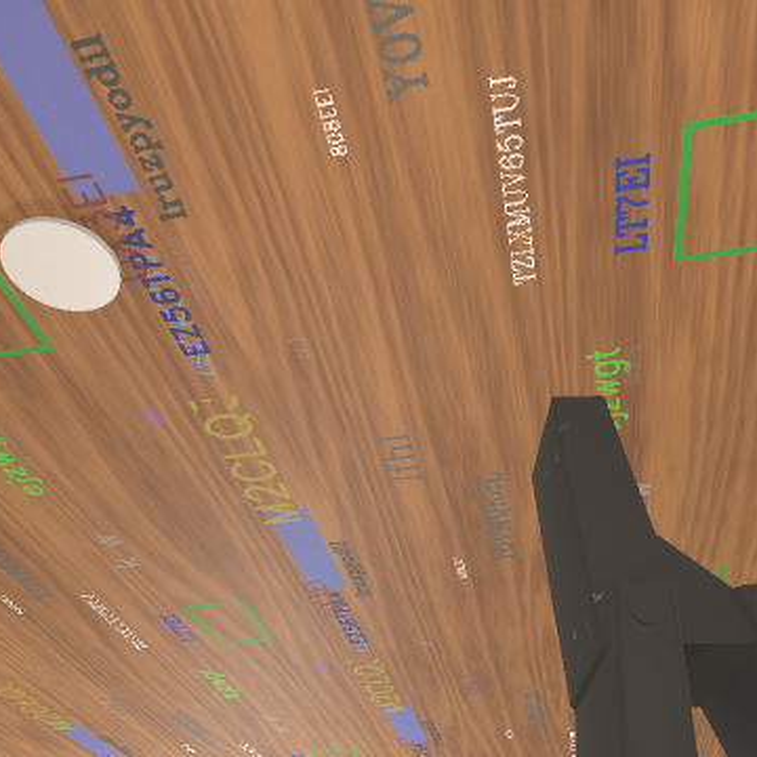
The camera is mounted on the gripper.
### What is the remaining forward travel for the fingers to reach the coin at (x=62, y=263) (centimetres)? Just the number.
6.5

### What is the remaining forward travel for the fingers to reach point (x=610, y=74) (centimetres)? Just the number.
6.3

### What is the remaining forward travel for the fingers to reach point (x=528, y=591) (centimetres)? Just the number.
6.1

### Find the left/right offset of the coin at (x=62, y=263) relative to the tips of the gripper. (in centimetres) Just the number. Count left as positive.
+4.7

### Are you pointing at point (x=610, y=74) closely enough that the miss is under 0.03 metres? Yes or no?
no

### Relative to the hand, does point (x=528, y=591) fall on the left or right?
right

